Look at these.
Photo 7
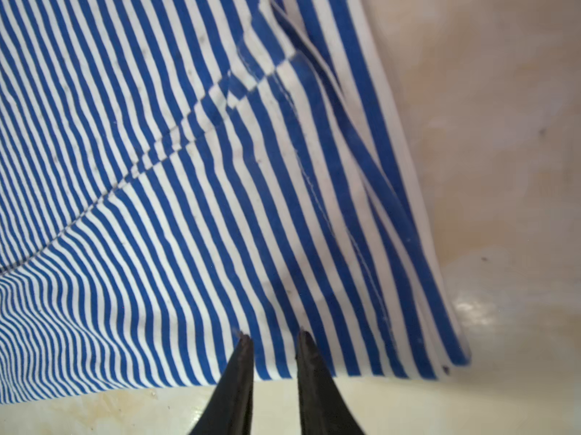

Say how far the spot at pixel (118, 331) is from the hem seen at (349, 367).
13.2 centimeters.

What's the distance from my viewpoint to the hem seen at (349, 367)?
10.3 centimeters.

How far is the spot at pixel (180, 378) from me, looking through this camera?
13.4 centimeters.

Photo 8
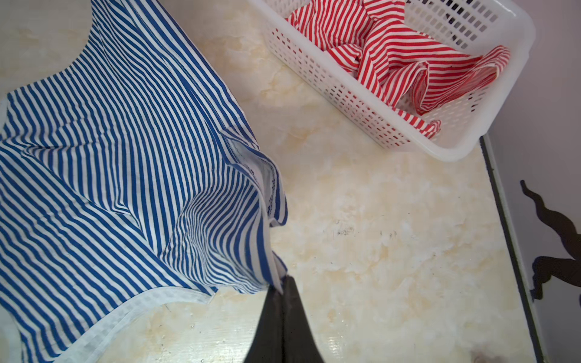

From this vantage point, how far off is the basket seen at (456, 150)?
22.8 centimeters.

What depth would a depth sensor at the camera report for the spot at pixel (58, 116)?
29.9 centimeters.

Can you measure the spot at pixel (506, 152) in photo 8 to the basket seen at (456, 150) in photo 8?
28.0 centimeters.

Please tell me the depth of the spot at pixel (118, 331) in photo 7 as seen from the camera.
14.1 centimeters.

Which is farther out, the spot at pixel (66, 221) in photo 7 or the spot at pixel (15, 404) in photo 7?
The spot at pixel (15, 404) in photo 7.

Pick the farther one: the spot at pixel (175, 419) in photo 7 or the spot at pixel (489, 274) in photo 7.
The spot at pixel (175, 419) in photo 7.

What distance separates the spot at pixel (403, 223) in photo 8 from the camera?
31.5 centimeters.

